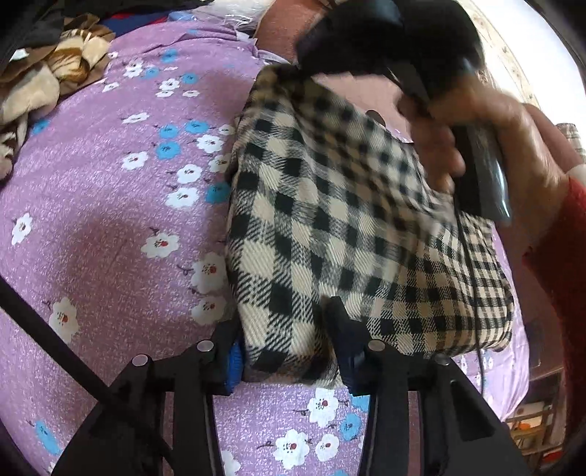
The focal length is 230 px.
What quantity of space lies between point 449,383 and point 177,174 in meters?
0.194

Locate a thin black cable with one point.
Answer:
[475,296]

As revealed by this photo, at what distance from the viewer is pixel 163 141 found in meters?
0.152

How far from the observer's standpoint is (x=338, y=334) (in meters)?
0.091

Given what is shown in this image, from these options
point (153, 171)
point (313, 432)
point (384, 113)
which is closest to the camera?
point (313, 432)

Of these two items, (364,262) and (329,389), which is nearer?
(329,389)

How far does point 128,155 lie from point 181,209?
0.071m

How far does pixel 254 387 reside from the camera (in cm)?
10.6

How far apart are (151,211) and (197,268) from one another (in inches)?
1.97

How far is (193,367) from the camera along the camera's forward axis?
6.4 cm

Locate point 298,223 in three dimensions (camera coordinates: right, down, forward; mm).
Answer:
(4, -12, 132)

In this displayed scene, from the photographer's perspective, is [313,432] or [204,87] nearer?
[313,432]

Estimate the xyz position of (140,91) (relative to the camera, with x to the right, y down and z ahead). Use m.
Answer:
(-0.167, -0.170, 0.163)

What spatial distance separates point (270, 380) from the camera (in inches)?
3.79

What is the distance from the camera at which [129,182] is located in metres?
0.124

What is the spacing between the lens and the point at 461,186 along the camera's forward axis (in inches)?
4.67

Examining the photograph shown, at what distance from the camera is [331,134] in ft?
0.672

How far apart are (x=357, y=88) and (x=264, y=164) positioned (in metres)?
0.426

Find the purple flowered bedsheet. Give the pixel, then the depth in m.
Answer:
[109,219], 0.108 m
